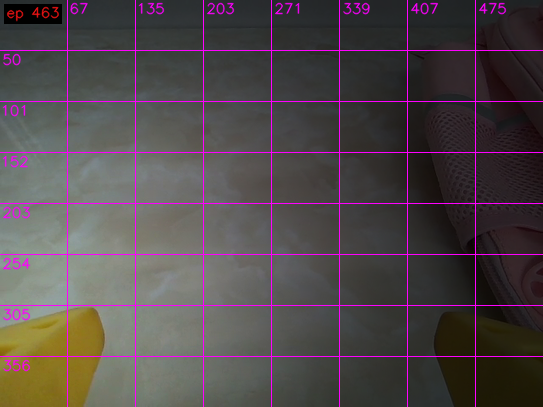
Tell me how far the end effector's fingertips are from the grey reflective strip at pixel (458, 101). Approximately 188 mm.
